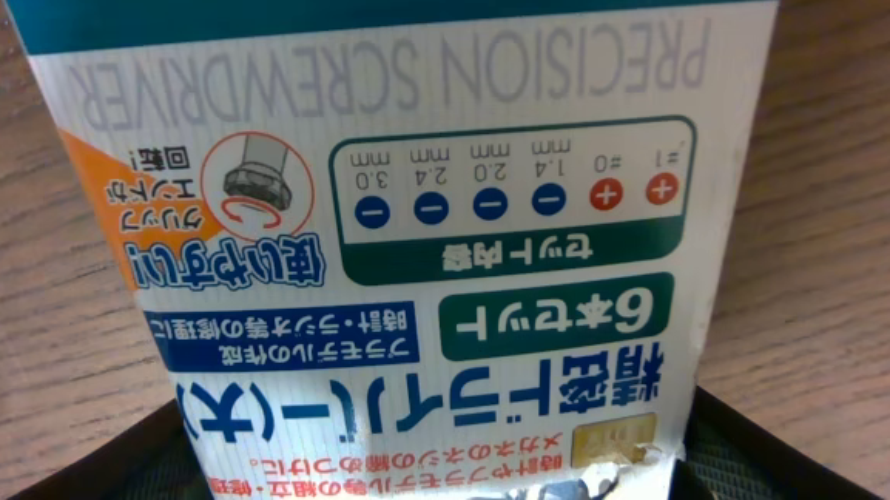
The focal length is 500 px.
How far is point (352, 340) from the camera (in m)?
0.060
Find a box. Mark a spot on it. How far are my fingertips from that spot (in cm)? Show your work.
Where the fingertips would meet: pixel (434, 404), depth ≈ 9.5 cm
Box: pixel (409, 222), depth ≈ 5.5 cm
Ahead = object depth − fingertip depth = 5.5 − 9.5 = -4.0 cm
Right of the fingertips ≈ -0.3 cm
Down from the fingertips ≈ -3.5 cm
Straight-line distance = √(ahead² + right² + down²) = √((-4.0)² + (-0.3)² + (-3.5)²) = 5.3 cm
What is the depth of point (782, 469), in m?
0.057
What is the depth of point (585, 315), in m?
0.060
